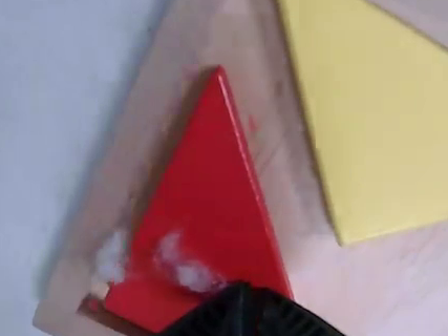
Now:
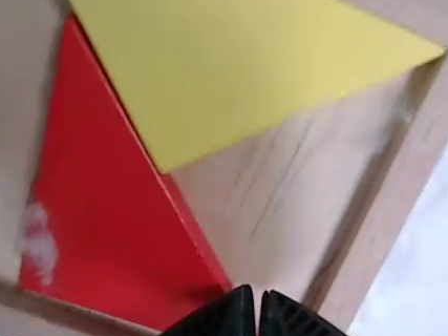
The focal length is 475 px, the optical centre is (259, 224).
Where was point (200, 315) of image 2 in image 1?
on the gripper
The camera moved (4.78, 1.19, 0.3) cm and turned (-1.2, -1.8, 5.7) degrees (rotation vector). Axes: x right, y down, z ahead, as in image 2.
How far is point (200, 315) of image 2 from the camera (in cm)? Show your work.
Same point in image 1: it moves with the camera, so can't triangulate
Depth ≈ 11.6 cm
